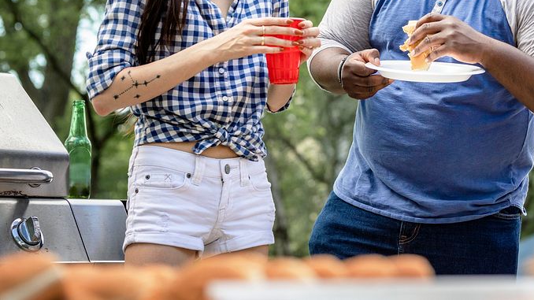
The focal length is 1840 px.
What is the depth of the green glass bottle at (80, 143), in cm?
416.5
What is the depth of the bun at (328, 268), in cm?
230.2
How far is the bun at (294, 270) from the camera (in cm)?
219.4
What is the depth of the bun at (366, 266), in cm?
228.5
